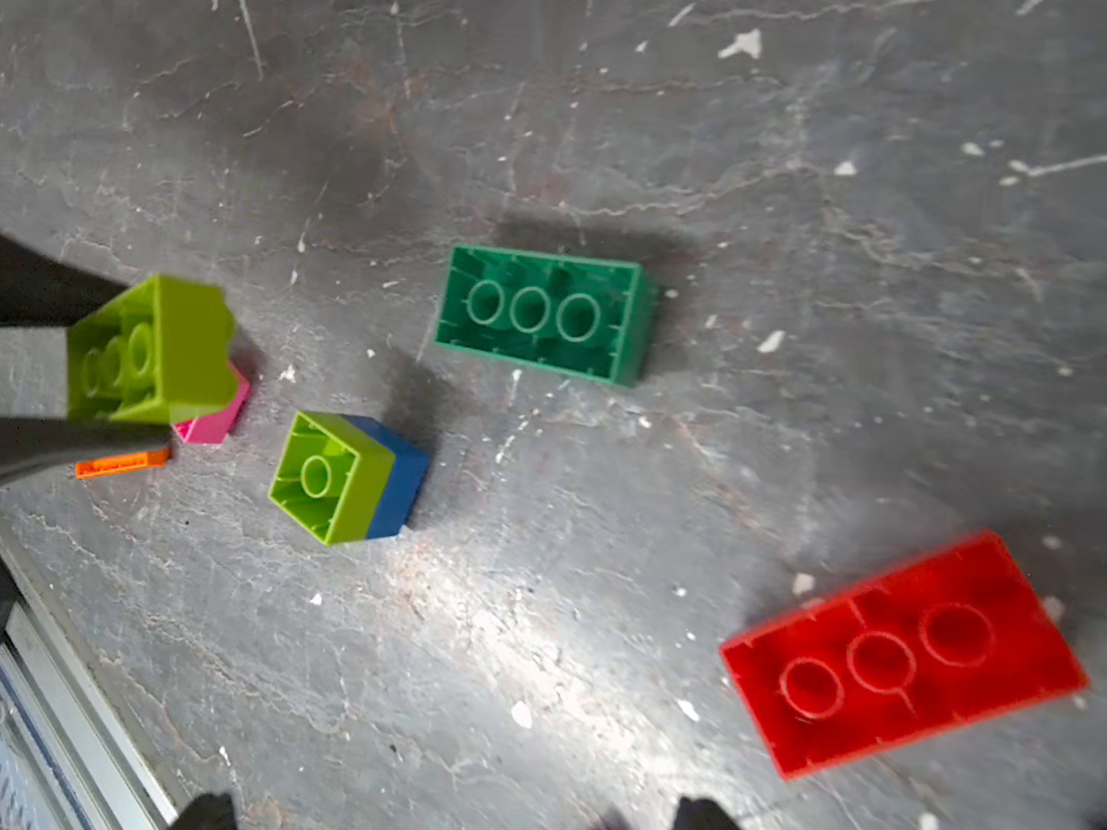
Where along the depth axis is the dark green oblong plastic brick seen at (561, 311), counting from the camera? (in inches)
8.0 in
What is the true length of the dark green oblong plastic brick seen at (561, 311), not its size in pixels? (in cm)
6.8 cm
